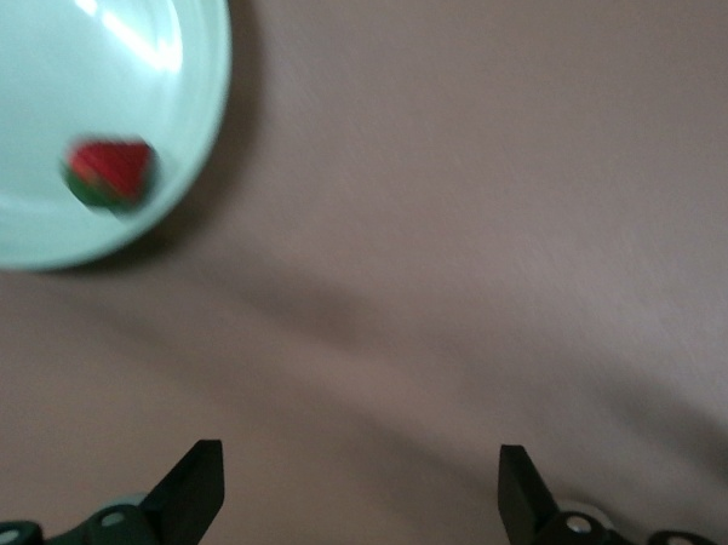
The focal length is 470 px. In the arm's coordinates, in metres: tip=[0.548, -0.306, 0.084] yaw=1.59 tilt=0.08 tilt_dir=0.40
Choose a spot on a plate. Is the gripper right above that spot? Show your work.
Plate: at (95, 67)
Going straight down, the gripper lands at: (367, 383)
Error right in the picture ≈ -0.122 m
Error up in the picture ≈ 0.159 m
Picture right, in the arm's axes = (cos(yaw), sin(yaw)) = (cos(1.59), sin(1.59)) = (-0.019, 1.000)
Picture up, in the arm's axes = (-sin(yaw), cos(yaw)) = (-1.000, -0.019)
Move = error right * picture right + error up * picture up = -0.122 * (-0.019, 1.000) + 0.159 * (-1.000, -0.019) = (-0.157, -0.125) m
Goal = tip + move = (0.548, -0.306) + (-0.157, -0.125) = (0.391, -0.431) m
Length of the move = sqrt((-0.157)^2 + (-0.125)^2) = 0.201 m
Lined up (within 0.02 m)? 0.201 >= 0.02, so no
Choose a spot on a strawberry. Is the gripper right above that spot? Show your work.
Strawberry: at (109, 173)
Going straight down, the gripper lands at: (367, 383)
Error right in the picture ≈ -0.110 m
Error up in the picture ≈ 0.109 m
Picture right, in the arm's axes = (cos(yaw), sin(yaw)) = (cos(1.59), sin(1.59)) = (-0.019, 1.000)
Picture up, in the arm's axes = (-sin(yaw), cos(yaw)) = (-1.000, -0.019)
Move = error right * picture right + error up * picture up = -0.110 * (-0.019, 1.000) + 0.109 * (-1.000, -0.019) = (-0.107, -0.112) m
Goal = tip + move = (0.548, -0.306) + (-0.107, -0.112) = (0.441, -0.418) m
Length of the move = sqrt((-0.107)^2 + (-0.112)^2) = 0.155 m
Lined up (within 0.02 m)? 0.155 >= 0.02, so no
